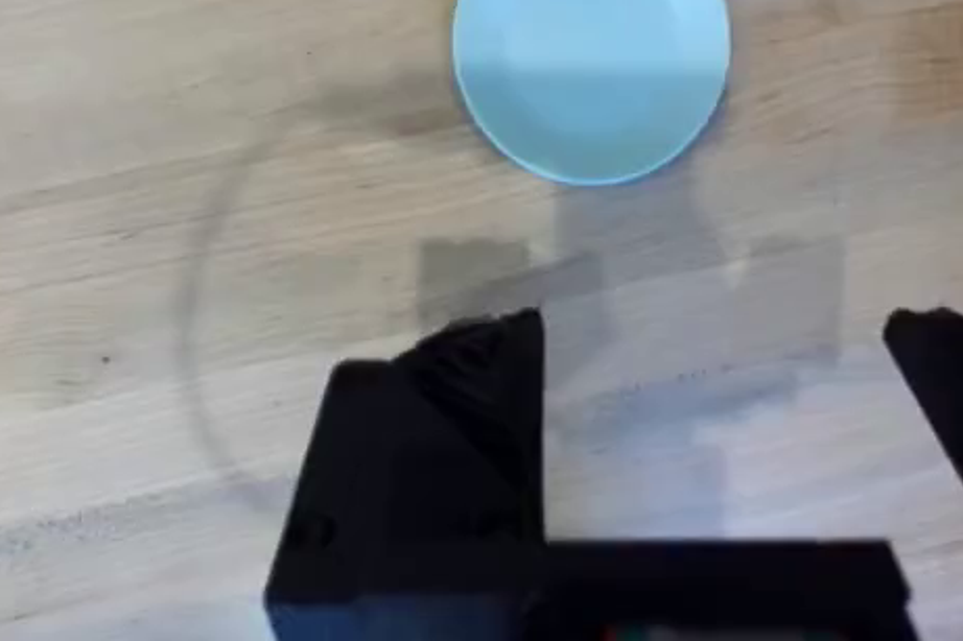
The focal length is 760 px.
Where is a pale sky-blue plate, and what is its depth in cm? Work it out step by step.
Location: (592, 40)
Opposite edges: (452, 41), (730, 41)
Apparent size = 730 - 452 = 278 px
Real size: about 11.5 cm
Distance = focal length * real size / apparent size = 760 * 11.5 / 278 = 31.4 cm
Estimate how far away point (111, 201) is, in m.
0.318
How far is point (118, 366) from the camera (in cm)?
32.7
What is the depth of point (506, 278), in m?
0.332
